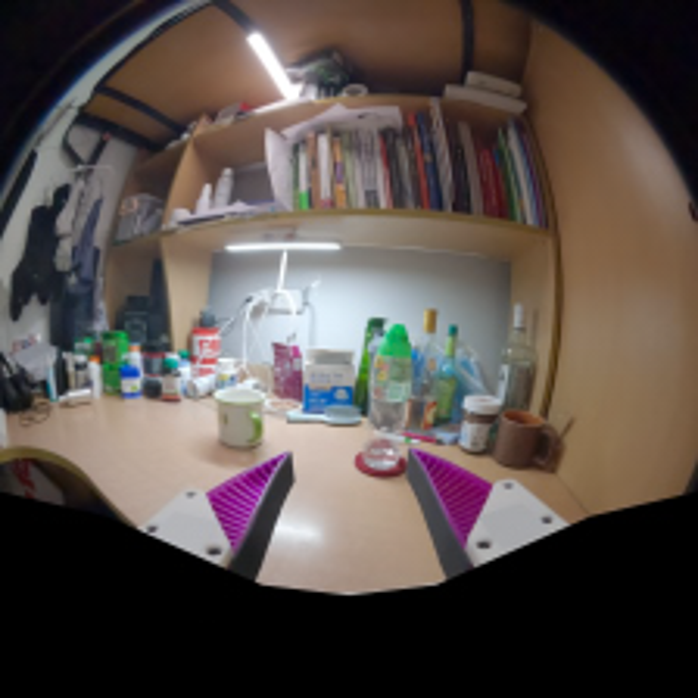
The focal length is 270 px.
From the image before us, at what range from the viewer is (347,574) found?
193 millimetres

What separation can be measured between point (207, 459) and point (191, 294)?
59.8cm

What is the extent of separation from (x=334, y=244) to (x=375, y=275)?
0.287m

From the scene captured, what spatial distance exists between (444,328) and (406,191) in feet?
1.519

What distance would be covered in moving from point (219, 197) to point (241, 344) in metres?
0.524

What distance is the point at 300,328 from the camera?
3.024 ft

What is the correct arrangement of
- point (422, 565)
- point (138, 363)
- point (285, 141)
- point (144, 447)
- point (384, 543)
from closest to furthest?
point (422, 565) → point (384, 543) → point (144, 447) → point (285, 141) → point (138, 363)

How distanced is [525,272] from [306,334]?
703 mm

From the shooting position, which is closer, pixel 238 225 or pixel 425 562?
pixel 425 562

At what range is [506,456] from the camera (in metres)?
0.411

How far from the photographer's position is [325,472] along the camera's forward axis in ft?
1.317

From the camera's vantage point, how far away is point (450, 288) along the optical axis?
81.8cm

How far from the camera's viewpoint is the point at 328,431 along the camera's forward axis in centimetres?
56.9

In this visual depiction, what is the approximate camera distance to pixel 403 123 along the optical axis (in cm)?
47.4

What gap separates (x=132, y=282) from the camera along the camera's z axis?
0.806m

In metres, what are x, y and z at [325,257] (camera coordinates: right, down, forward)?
(-0.079, -0.305, 0.884)

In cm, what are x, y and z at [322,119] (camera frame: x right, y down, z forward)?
(-6.3, -53.8, 47.0)

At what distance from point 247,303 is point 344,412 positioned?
48.2 cm

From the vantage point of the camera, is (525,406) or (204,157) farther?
(204,157)

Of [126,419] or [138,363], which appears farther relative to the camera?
[138,363]

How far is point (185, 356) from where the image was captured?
2.458 ft

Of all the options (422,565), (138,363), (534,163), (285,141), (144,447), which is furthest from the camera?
(138,363)

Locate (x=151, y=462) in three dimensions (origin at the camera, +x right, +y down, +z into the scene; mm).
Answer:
(-315, 183, 315)
